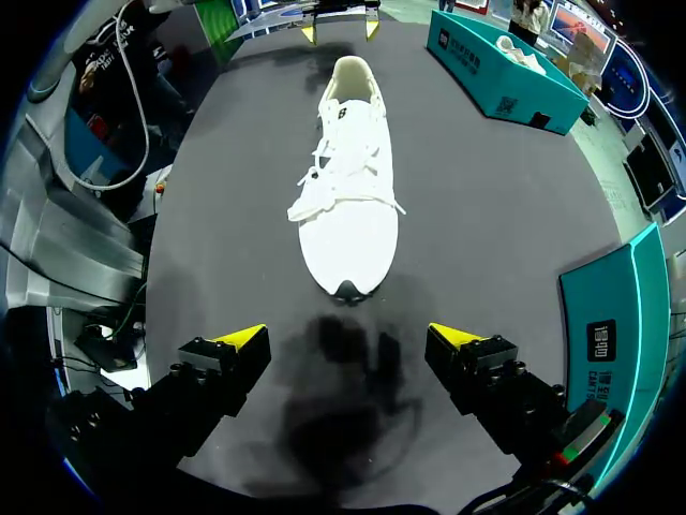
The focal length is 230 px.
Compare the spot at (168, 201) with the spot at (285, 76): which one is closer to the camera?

The spot at (168, 201)

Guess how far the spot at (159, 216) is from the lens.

294 mm

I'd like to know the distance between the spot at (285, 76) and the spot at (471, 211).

479 mm

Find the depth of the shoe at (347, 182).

189 mm

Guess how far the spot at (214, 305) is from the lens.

242 mm

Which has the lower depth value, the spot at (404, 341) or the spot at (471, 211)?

The spot at (404, 341)

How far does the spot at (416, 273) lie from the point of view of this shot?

244 mm

